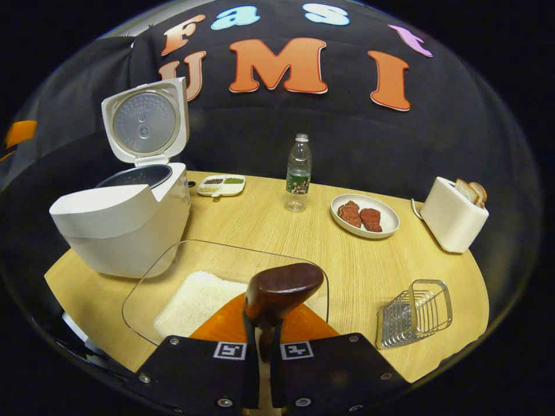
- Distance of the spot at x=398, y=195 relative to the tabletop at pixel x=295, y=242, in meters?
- 0.546 m
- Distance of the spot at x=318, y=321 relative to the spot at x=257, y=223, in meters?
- 0.363 m
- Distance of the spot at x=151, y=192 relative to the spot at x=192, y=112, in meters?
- 0.636 m
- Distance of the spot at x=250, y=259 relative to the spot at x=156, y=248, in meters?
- 0.171 m
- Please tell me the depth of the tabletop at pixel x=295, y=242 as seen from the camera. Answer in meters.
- 0.385 m
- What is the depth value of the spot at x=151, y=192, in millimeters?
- 205 mm
